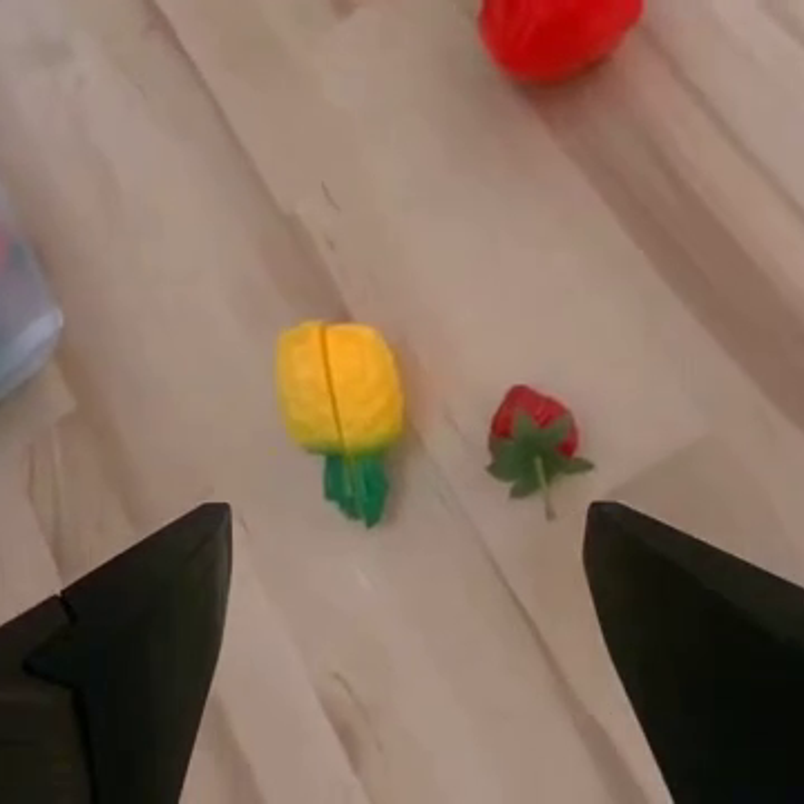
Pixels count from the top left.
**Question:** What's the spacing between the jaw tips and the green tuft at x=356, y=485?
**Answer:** 0.168 metres

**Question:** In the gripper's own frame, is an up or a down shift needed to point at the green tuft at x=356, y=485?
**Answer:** down

